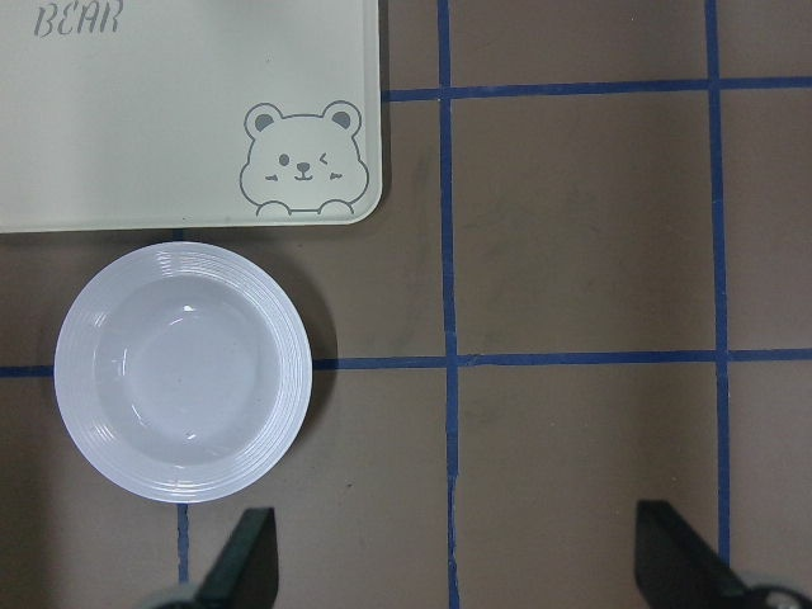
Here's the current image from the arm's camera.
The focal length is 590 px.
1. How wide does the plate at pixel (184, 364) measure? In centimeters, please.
22.0 centimetres
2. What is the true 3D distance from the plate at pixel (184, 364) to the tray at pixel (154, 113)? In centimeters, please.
22.8 centimetres
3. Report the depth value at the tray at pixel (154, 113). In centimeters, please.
52.6 centimetres
